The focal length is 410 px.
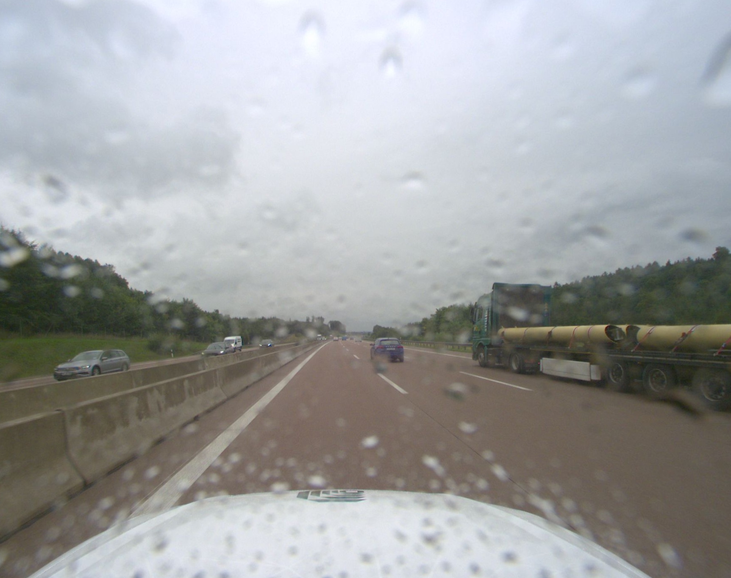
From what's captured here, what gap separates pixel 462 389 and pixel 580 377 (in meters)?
3.73

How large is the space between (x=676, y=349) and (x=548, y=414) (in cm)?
442

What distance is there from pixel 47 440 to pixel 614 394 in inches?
461

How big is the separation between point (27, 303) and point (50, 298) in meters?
9.10

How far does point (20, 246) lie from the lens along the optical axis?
139ft

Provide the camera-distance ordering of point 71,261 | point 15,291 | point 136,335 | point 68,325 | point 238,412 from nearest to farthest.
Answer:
point 238,412, point 15,291, point 68,325, point 71,261, point 136,335

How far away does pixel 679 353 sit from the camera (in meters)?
9.39

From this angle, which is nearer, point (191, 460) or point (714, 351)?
point (191, 460)

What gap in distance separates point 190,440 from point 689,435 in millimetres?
7402

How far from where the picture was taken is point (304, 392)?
11295mm

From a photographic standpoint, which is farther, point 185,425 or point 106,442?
point 185,425

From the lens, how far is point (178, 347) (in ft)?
210

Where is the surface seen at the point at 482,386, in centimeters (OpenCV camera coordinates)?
(346, 292, 1255)

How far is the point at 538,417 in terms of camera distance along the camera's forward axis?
308 inches

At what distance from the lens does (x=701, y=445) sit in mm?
5821

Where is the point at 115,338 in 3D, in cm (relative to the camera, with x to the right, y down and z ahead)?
(-3661, 698, 5603)

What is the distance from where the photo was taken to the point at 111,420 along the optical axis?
4.72 meters

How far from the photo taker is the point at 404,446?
5.51 metres

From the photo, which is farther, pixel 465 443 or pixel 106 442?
pixel 465 443

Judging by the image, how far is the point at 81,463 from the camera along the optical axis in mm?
3858

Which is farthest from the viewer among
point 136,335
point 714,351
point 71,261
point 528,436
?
point 136,335

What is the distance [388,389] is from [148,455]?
25.1 feet

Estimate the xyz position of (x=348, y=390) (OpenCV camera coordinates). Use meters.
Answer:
(-0.53, 2.90, 11.57)
